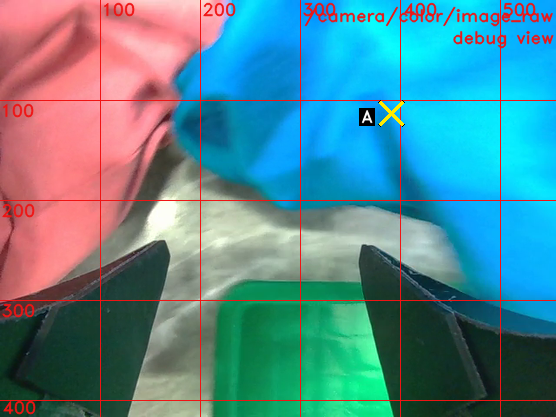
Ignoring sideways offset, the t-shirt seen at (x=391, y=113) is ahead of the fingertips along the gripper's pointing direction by 50 mm.
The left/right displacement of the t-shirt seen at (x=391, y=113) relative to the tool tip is 57 mm to the right.
